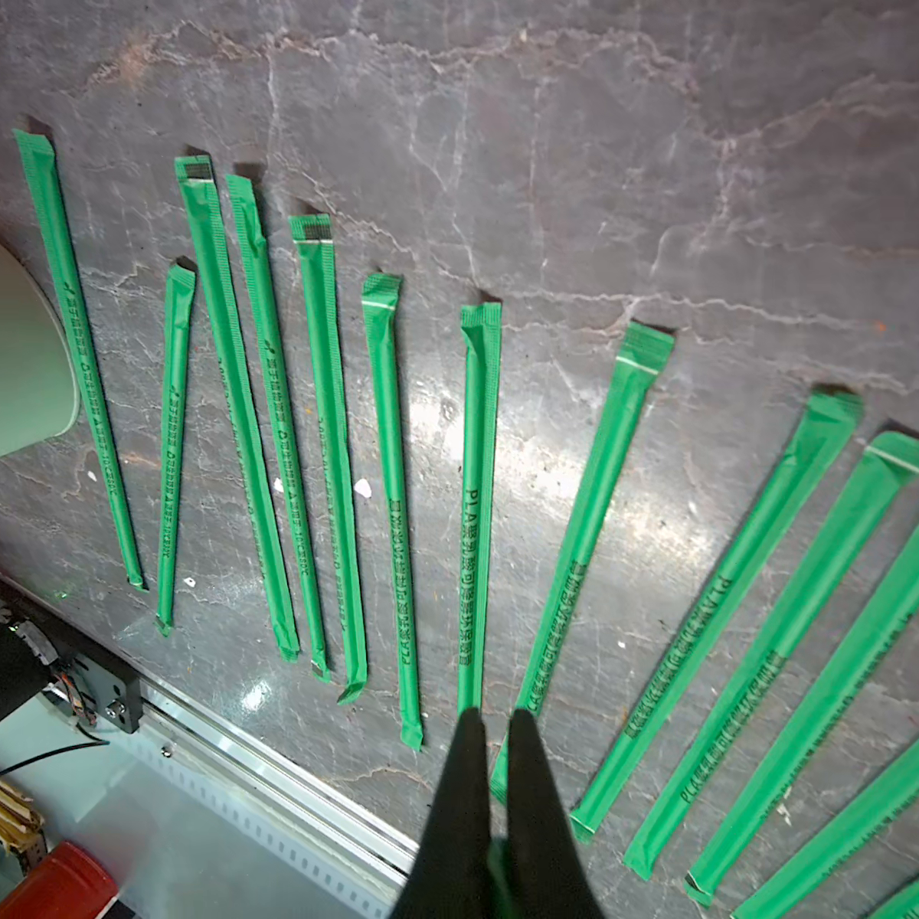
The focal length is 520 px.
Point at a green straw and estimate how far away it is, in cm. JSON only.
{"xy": [40, 161], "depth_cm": 21.6}
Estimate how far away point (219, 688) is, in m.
0.347
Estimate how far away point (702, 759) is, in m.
0.215
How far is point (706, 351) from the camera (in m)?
0.156
